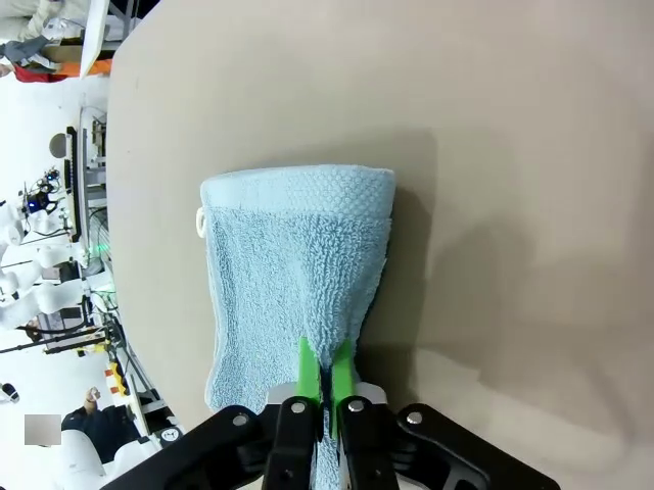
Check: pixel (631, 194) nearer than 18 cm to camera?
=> yes
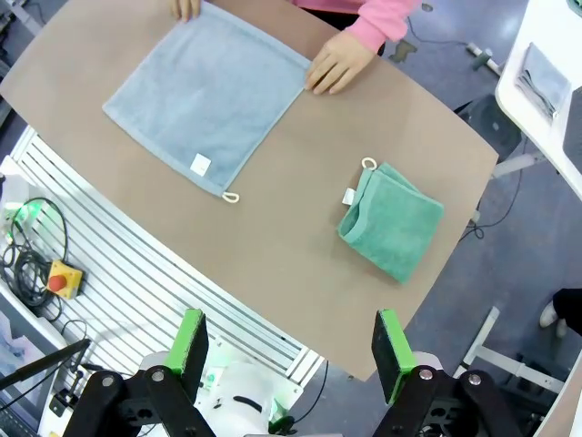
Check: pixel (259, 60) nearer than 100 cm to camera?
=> yes
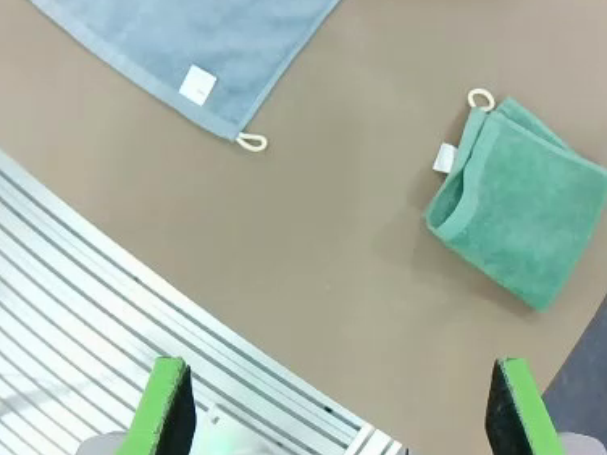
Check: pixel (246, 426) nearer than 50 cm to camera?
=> no
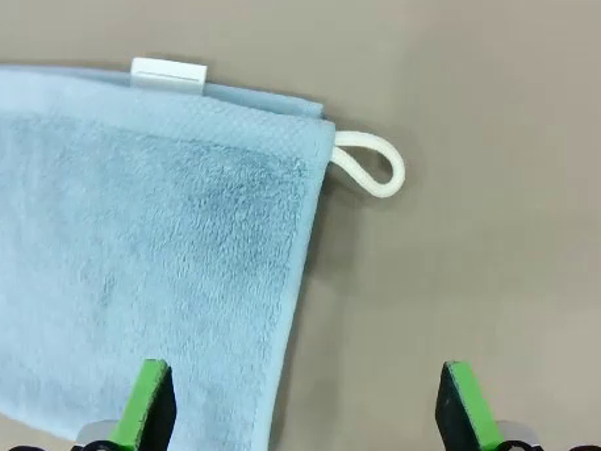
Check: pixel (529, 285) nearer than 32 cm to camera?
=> yes
